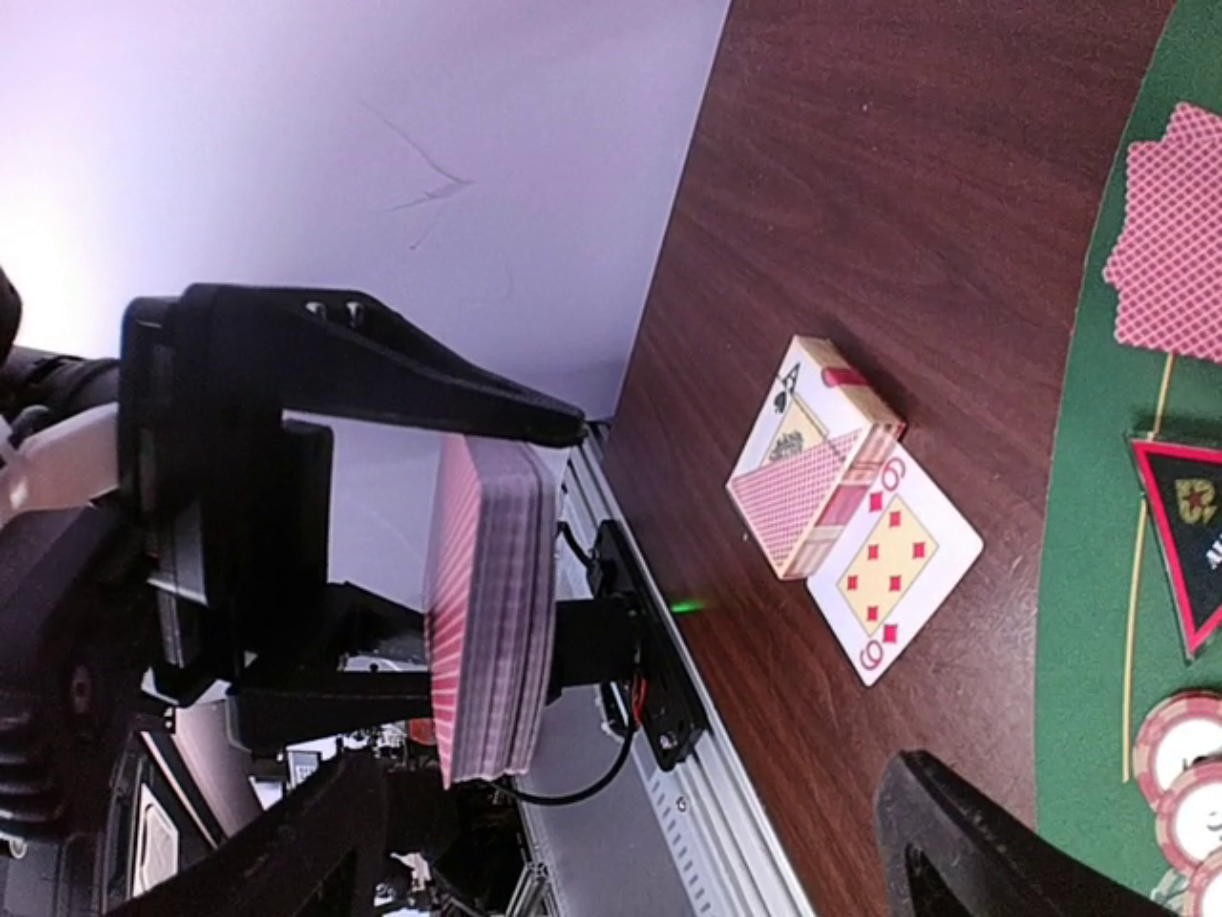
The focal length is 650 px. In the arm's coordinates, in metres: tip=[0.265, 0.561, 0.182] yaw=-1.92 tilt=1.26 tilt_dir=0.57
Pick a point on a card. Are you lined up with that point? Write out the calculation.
Card: pixel (905, 549)
Spot straight below the gripper: (1115, 666)
Error right in the image ≈ -0.092 m
Error up in the image ≈ 0.044 m
Image right, in the arm's axes = (cos(yaw), sin(yaw)) = (cos(-1.92), sin(-1.92)) = (-0.342, -0.940)
Image up, in the arm's axes = (-sin(yaw), cos(yaw)) = (0.940, -0.342)
Move = error right * image right + error up * image up = -0.092 * (-0.342, -0.940) + 0.044 * (0.940, -0.342) = (0.073, 0.071) m
Target = tip + move = (0.265, 0.561) + (0.073, 0.071) = (0.338, 0.632) m
Length of the move = sqrt(0.073^2 + 0.071^2) = 0.102 m
Lined up (within 0.02 m)? 0.102 >= 0.02, so no
